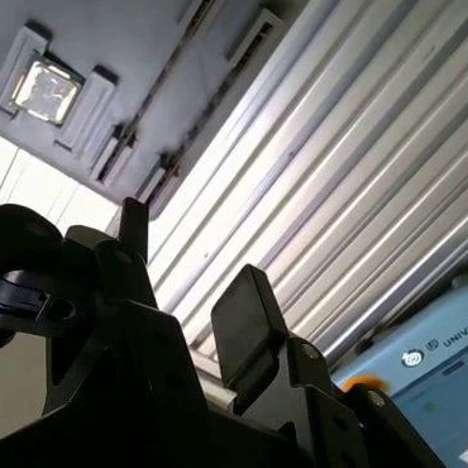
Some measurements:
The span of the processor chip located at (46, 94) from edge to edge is 3.5 centimetres.
